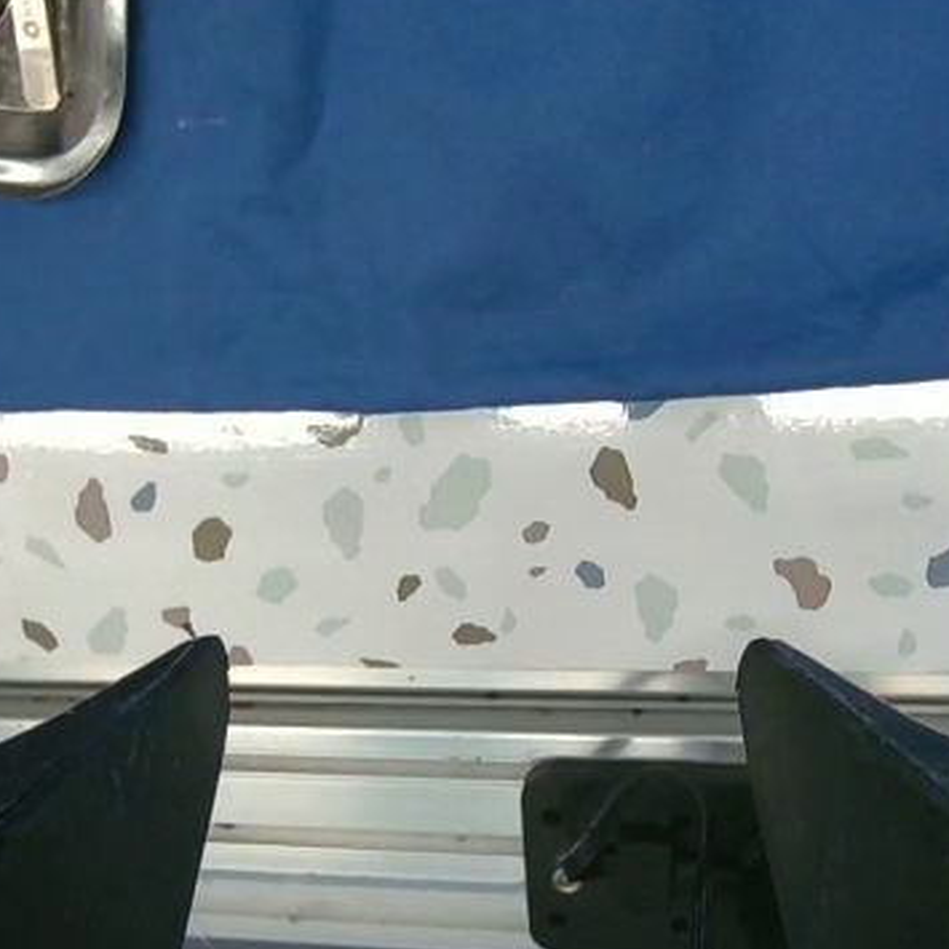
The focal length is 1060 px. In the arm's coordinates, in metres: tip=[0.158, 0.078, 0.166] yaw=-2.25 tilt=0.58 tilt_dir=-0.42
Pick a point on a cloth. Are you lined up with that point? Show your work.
Cloth: pixel (498, 140)
Going straight down, the gripper lands at: (580, 427)
Gap right in the picture ≈ -0.020 m
Gap up in the picture ≈ 0.076 m
Picture right, in the arm's axes = (cos(yaw), sin(yaw)) = (cos(-2.25), sin(-2.25)) = (-0.628, -0.778)
Picture up, in the arm's axes = (-sin(yaw), cos(yaw)) = (0.778, -0.628)
Move = gap right × picture right + gap up × picture up = -0.020 × (-0.628, -0.778) + 0.076 × (0.778, -0.628) = (0.072, -0.032) m
Target = tip + move = (0.158, 0.078) + (0.072, -0.032) = (0.230, 0.046) m
Distance to move = √(0.072² + (-0.032)²) = 0.079 m
Lined up (within 0.02 m)? 0.079 ≥ 0.02, so no
